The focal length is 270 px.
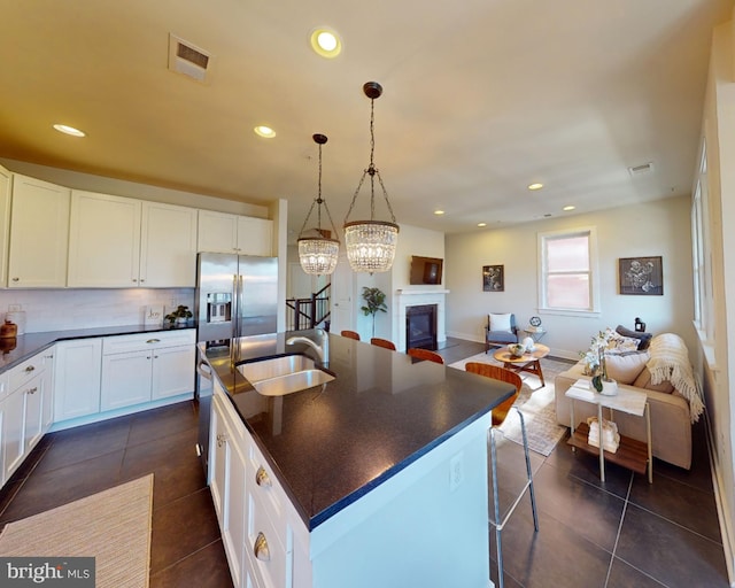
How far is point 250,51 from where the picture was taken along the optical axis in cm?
150

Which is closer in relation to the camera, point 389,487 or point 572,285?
point 389,487

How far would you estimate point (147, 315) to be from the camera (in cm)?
338

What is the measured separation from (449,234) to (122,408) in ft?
22.5

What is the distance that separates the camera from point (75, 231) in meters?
2.76

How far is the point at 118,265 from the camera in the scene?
301 centimetres

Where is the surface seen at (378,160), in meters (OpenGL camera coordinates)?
(0.11, 1.38, -2.77)

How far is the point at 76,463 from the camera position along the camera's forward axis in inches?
84.8

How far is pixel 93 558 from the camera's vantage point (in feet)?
4.65

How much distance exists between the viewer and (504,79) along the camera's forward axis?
171 cm

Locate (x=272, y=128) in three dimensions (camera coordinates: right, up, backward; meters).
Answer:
(-0.78, 1.36, -2.20)

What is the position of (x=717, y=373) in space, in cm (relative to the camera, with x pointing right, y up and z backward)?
(221, -50, -170)

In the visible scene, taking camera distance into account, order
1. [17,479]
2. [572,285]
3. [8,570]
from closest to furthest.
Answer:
[8,570] → [17,479] → [572,285]

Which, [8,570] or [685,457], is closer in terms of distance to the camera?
[8,570]

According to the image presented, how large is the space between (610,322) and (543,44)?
4.86 meters

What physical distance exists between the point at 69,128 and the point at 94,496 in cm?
284

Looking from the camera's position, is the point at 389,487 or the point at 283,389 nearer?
the point at 389,487

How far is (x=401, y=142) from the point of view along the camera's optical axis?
2.45 metres

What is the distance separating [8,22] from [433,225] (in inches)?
217

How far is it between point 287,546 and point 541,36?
96.1 inches

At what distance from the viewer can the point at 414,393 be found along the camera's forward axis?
1295 millimetres

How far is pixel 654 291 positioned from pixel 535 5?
4.92 metres

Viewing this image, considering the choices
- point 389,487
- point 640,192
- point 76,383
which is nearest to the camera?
point 389,487
